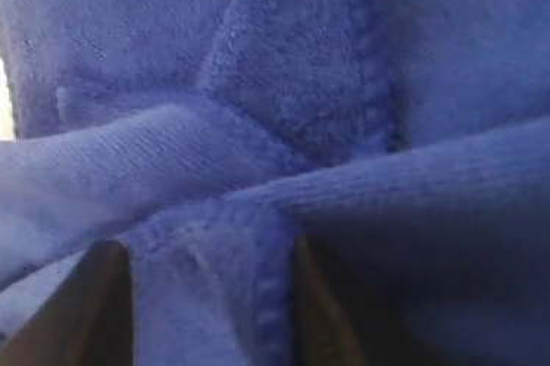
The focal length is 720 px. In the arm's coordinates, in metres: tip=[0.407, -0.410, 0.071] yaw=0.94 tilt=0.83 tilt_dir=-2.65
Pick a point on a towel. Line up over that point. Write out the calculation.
Towel: pixel (436, 0)
Going straight down, the gripper lands at: (210, 291)
Gap right in the image ≈ 0.026 m
Gap up in the image ≈ 0.049 m
Image right, in the arm's axes = (cos(yaw), sin(yaw)) = (cos(0.94), sin(0.94)) = (0.590, 0.808)
Image up, in the arm's axes = (-sin(yaw), cos(yaw)) = (-0.808, 0.590)
Move = gap right · image right + gap up · image up = 0.026 · (0.590, 0.808) + 0.049 · (-0.808, 0.590) = (-0.024, 0.050) m
New position = tip + move = (0.407, -0.410) + (-0.024, 0.050) = (0.383, -0.360) m
Distance to move = √((-0.024)² + 0.050²) = 0.055 m
Lined up before moving (within 0.02 m)? 0.055 ≥ 0.02, so no
